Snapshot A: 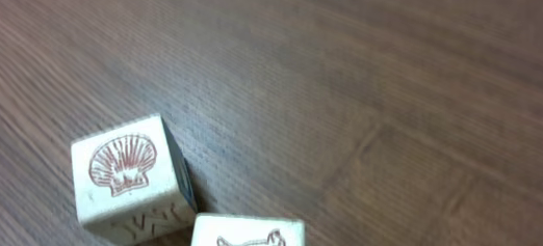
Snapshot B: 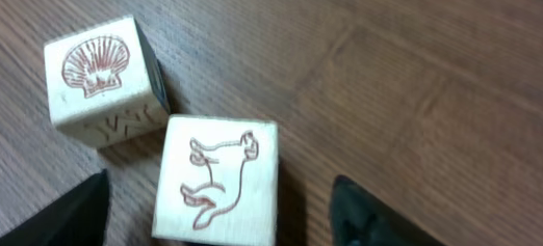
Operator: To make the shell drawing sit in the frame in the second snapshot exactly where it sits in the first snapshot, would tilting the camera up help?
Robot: Yes.
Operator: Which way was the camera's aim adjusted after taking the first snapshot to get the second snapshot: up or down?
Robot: Down.
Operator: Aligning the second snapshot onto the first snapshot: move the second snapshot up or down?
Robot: Down.
